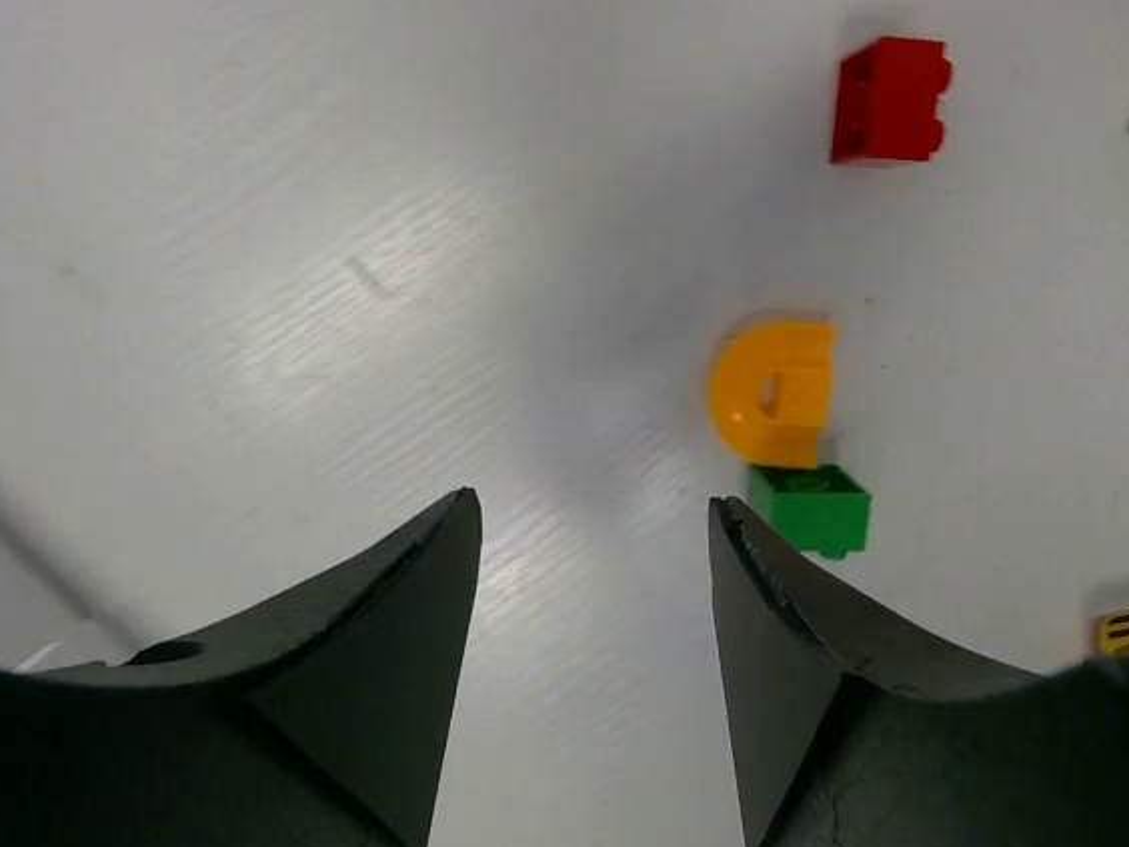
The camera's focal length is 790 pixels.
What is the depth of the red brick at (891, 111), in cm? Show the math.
Physical span ≈ 3.2 cm
Edges: (888, 160), (896, 36)
Span in pixels = √((896 − 888)² + (160 − 36)²) = 124 px
Depth = focal length × physical span / span in pixels = 790 × 3.2 / 124 = 20.4 cm
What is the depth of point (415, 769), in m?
0.106
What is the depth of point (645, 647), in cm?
28.0
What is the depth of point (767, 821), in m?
0.089
